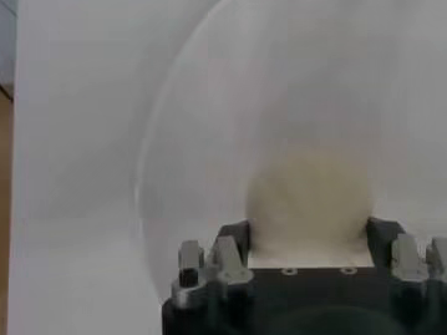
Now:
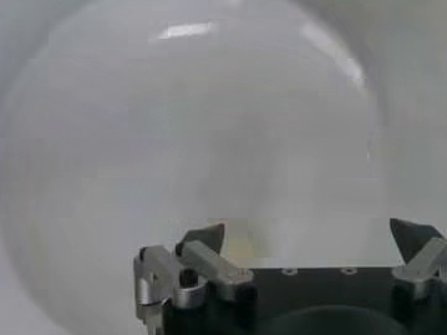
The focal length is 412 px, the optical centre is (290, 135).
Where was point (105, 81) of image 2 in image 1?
[263, 82]
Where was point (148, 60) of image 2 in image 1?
[315, 51]
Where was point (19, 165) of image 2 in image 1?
[168, 193]
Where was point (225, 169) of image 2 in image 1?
[410, 189]
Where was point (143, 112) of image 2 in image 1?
[309, 119]
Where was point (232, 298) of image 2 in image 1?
on the gripper
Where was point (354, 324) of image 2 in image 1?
on the gripper
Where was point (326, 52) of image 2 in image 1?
out of view
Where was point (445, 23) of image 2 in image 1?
out of view
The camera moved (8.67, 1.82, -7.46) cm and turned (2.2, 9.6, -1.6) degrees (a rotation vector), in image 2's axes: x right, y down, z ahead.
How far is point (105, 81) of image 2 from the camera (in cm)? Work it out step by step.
Same point in image 1: (263, 82)
Lens distortion: small
Without the rotation = (263, 82) rotated by (-2.2, -9.6, 1.6) degrees = (194, 95)
Parallax in x = 194 − 105 = 89 px
Pixels from centre = 194 − 290 = -96 px
Depth = (focal length × move right − pixels from centre × move ahead) / parallax = (412 × 8.67 − (-96) × (-7.46)) / 89 = (3572.04 − 716.16) / 89 = 2855.88 / 89 = 32.1 cm
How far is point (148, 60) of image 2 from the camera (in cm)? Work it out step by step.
Same point in image 1: (315, 51)
Lens distortion: small
Without the rotation = (315, 51) rotated by (-2.2, -9.6, 1.6) degrees = (248, 67)
Parallax in x = 248 − 148 = 100 px
Pixels from centre = 248 − 290 = -42 px
Depth = (focal length × move right − pixels from centre × move ahead) / parallax = (412 × 8.67 − (-42) × (-7.46)) / 100 = (3572.04 − 313.32) / 100 = 3258.72 / 100 = 32.6 cm
